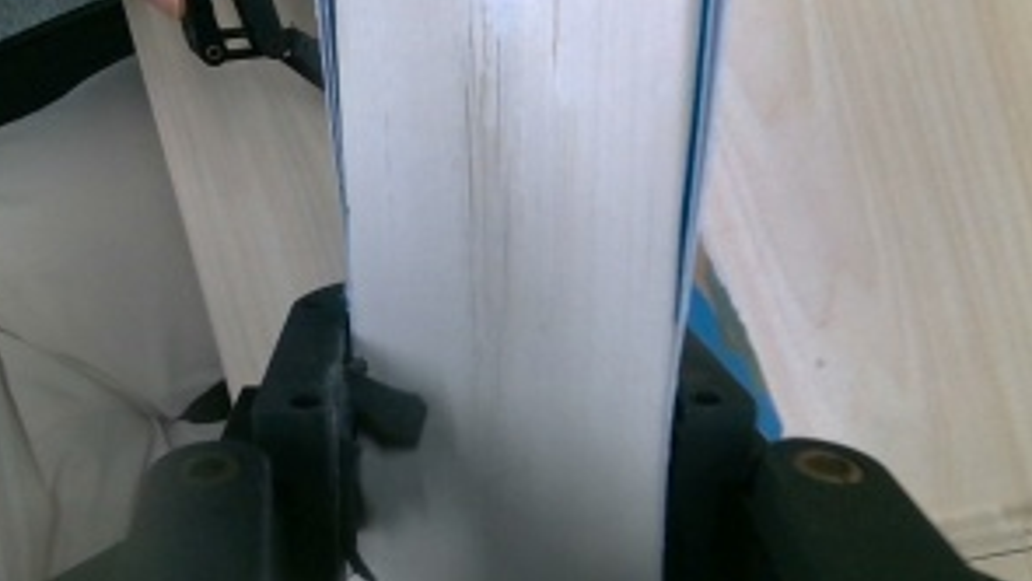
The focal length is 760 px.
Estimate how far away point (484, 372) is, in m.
0.080
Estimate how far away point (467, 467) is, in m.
0.082
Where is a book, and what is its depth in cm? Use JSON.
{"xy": [509, 145], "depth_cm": 7.5}
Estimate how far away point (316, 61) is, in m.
0.286
